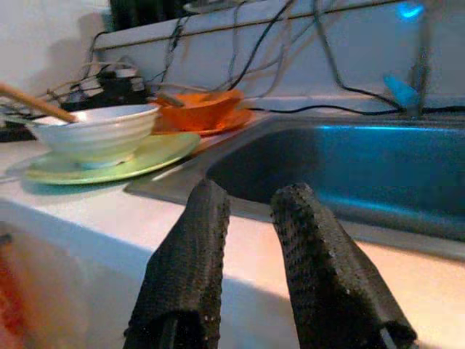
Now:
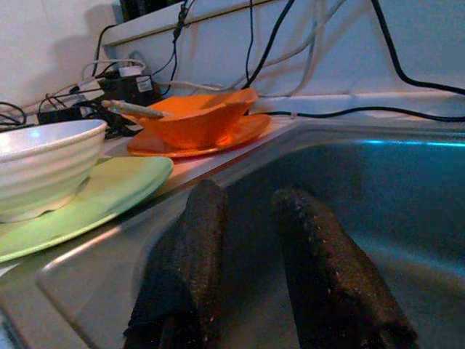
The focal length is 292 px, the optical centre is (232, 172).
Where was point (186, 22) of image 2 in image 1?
[179, 36]
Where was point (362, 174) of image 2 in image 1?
[317, 149]
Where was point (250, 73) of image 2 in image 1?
[234, 78]
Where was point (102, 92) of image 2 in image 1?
[102, 90]
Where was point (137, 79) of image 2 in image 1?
[131, 80]
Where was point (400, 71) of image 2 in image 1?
[339, 81]
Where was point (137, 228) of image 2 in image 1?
[190, 167]
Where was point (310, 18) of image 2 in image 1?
[279, 41]
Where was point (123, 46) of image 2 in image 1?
[113, 51]
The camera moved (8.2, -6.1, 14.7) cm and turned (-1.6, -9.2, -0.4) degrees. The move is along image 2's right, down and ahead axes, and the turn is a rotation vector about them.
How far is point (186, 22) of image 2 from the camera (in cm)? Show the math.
Same point in image 1: (179, 36)
Lens distortion: small
Without the rotation = (179, 36) rotated by (1.6, 9.2, 0.4) degrees = (227, 28)
Disparity in x = 227 - 186 = 41 px
Pixels from centre = 227 - 232 = -5 px
Depth = (focal length * move right - pixels from centre * move ahead) / disparity = (292 * 8.2 - (-5) * 14.7) / 41 = (2394.4 - (-73.5)) / 41 = 2467.9 / 41 = 60.2 cm
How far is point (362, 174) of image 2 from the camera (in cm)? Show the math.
Same point in image 1: (317, 149)
Lens distortion: small
Without the rotation = (317, 149) rotated by (1.6, 9.2, 0.4) degrees = (371, 140)
Disparity in y = 140 - 174 = -34 px
Pixels from centre = 140 - 172 = -32 px
Depth = (focal length * move down - pixels from centre * move ahead) / disparity = (292 * (-6.1) - (-32) * 14.7) / (-34) = (-1781.2 - (-470.4)) / (-34) = -1310.8 / (-34) = 38.6 cm
